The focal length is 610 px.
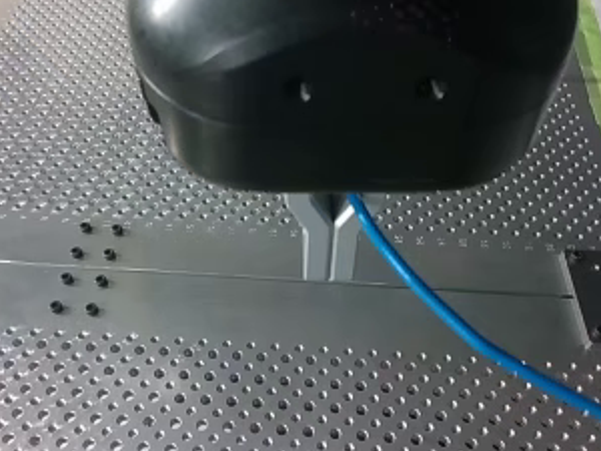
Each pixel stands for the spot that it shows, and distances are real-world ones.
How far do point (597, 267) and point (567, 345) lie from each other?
0.303 feet

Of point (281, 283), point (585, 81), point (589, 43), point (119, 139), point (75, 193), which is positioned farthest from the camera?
point (589, 43)

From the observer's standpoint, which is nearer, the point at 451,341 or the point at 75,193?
the point at 451,341

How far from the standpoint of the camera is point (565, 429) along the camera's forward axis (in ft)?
1.506

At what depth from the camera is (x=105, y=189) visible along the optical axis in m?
0.608

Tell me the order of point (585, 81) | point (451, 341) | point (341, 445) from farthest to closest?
point (585, 81) → point (451, 341) → point (341, 445)

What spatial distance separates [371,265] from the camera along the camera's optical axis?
55.7 cm

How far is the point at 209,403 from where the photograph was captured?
46.0 cm

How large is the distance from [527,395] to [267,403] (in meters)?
0.202

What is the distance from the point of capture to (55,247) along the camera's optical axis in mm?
556

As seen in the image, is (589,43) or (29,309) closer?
(29,309)

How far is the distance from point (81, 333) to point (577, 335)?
41.4 centimetres

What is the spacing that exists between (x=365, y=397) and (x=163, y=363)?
162 mm

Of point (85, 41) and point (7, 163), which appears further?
point (85, 41)

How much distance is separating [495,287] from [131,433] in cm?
33.1

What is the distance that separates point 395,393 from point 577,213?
0.917 feet

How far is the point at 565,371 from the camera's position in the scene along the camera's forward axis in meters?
0.494

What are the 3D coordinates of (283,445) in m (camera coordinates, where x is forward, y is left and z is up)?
(0.442, 0.012, -0.162)

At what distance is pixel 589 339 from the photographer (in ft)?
1.674

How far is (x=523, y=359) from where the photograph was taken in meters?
0.499

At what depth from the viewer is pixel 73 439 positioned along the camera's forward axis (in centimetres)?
43.8

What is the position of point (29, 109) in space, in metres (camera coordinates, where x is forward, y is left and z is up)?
(0.686, 0.307, 0.131)

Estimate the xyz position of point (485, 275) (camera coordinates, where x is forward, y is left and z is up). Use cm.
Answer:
(55.4, -16.7, -4.5)
